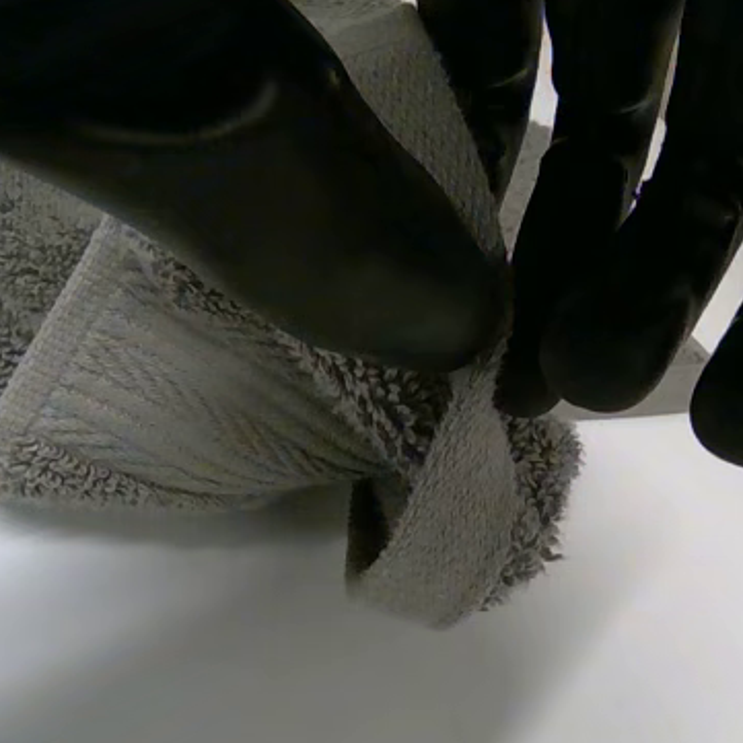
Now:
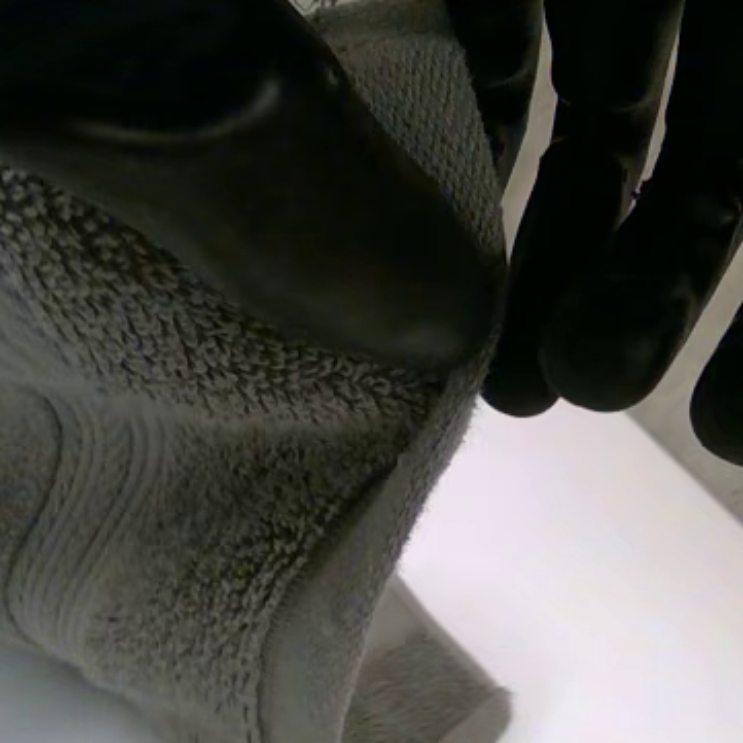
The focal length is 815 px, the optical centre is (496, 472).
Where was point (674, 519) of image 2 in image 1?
out of view
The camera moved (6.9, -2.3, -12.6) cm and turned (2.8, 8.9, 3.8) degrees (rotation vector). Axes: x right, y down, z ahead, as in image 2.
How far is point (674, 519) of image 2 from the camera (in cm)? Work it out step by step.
In image 1: out of view, so can't triangulate
Estimated depth ≈ 67.1 cm
